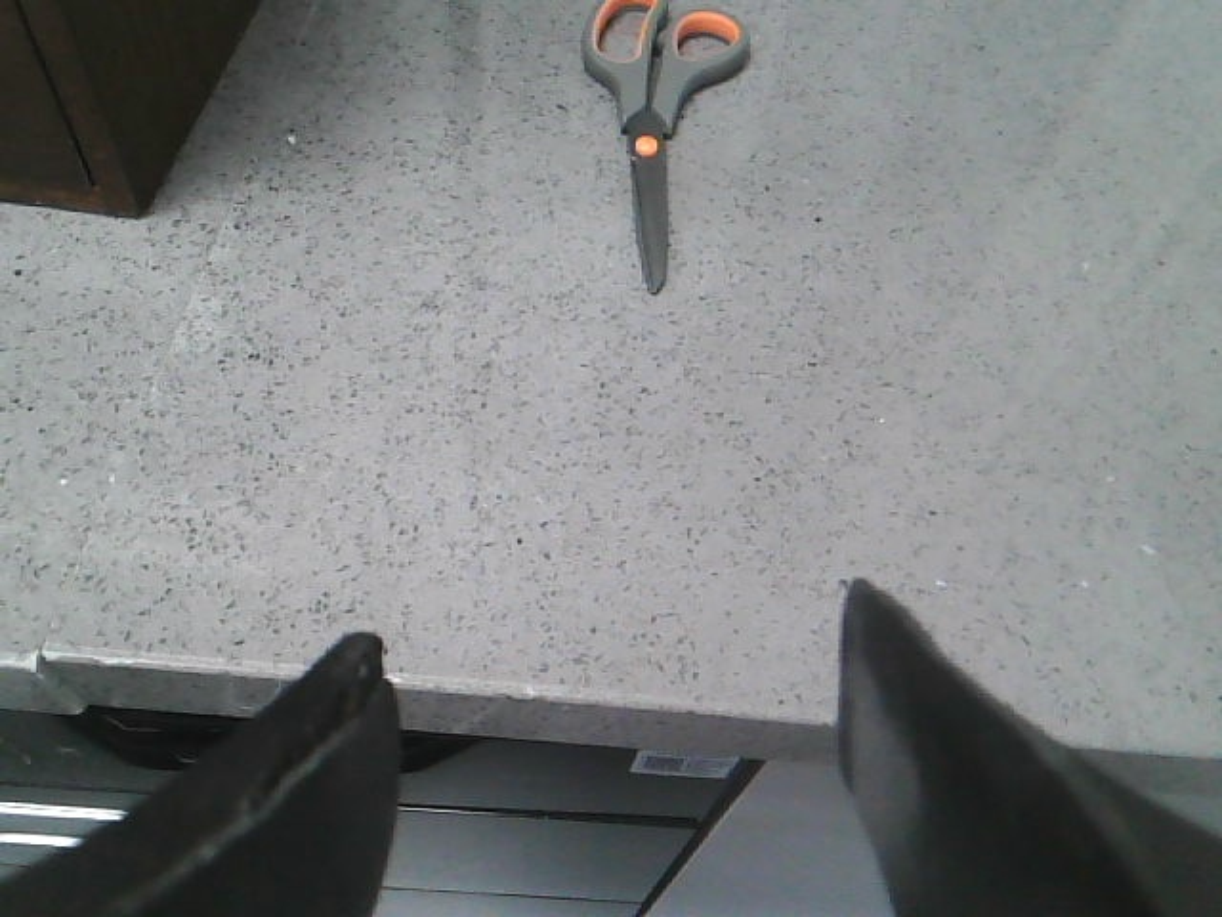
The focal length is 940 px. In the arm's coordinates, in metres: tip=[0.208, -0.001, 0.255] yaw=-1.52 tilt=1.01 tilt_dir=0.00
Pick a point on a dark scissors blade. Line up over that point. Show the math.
Dark scissors blade: at (652, 209)
Where the gripper would land: below the image
Gap right in the image ≈ 0.026 m
Gap up in the image ≈ 0.261 m
Image right, in the arm's axes = (cos(yaw), sin(yaw)) = (cos(-1.52), sin(-1.52)) = (0.051, -0.999)
Image up, in the arm's axes = (-sin(yaw), cos(yaw)) = (0.999, 0.051)
Move = gap right × image right + gap up × image up = 0.026 × (0.051, -0.999) + 0.261 × (0.999, 0.051) = (0.262, -0.013) m
Target = tip + move = (0.208, -0.001) + (0.262, -0.013) = (0.470, -0.014) m
Length of the move = √(0.262² + (-0.013)²) = 0.262 m
Lined up before the move (within 0.02 m)? 0.262 ≥ 0.02, so no
